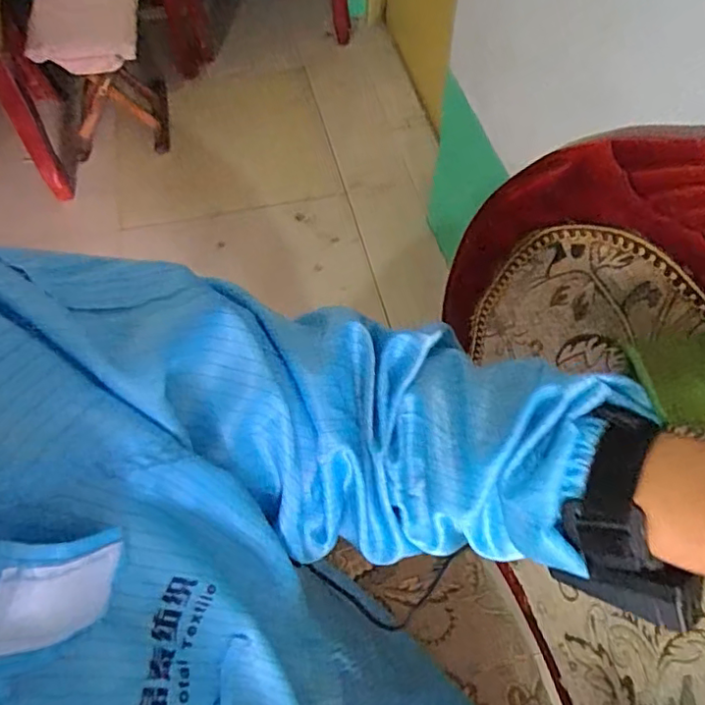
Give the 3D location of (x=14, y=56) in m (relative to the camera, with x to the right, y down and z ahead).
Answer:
(-0.884, -0.776, 1.593)

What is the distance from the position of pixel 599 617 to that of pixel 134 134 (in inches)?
71.23

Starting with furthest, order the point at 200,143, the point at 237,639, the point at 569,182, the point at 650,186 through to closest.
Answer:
the point at 200,143, the point at 569,182, the point at 650,186, the point at 237,639

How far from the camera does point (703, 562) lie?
0.23 m

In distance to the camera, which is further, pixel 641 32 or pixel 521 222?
pixel 641 32

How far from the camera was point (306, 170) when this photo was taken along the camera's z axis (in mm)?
1822

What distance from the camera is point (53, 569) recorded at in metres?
0.16

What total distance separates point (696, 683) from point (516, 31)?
124.4 centimetres

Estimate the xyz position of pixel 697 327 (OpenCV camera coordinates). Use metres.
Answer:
(0.185, -0.013, 0.305)

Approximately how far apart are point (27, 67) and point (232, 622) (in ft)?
5.98

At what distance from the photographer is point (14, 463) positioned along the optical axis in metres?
0.17

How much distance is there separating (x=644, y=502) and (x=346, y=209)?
1.47 metres

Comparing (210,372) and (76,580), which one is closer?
(76,580)

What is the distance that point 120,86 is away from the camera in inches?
67.12

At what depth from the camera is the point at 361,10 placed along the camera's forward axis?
2.34 metres

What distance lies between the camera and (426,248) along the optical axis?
1.60m

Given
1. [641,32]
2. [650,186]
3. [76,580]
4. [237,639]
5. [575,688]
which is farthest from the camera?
[641,32]

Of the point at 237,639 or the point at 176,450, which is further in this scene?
the point at 237,639

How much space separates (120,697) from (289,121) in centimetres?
190.6

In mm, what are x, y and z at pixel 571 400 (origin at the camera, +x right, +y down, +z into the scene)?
(98, 21, 256)

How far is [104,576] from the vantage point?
176 mm

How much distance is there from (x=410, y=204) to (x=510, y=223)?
130.7 centimetres

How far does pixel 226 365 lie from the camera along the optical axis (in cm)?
24.0
